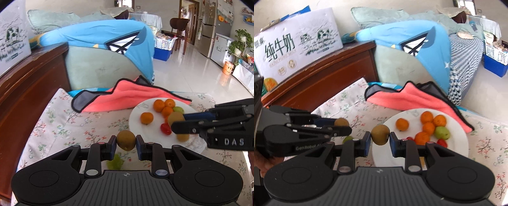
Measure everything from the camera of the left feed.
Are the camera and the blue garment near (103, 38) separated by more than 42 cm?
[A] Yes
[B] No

B

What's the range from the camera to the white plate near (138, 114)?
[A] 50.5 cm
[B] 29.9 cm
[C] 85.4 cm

B

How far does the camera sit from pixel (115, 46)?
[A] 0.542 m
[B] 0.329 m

B

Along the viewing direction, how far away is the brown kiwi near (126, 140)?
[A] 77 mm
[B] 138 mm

B

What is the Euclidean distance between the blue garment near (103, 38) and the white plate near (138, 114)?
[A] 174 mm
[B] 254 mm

B

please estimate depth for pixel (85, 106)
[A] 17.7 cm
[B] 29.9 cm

B

